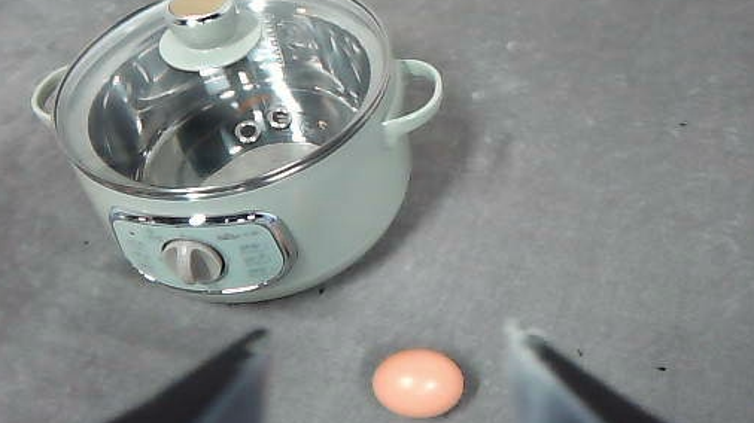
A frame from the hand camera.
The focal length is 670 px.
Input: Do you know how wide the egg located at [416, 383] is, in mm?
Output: 58
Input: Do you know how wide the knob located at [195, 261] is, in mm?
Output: 39
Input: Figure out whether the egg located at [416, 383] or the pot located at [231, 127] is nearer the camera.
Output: egg
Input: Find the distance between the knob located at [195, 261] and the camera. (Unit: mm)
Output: 427
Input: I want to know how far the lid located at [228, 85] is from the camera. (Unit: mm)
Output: 534
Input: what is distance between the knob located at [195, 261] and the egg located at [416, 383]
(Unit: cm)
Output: 15.9
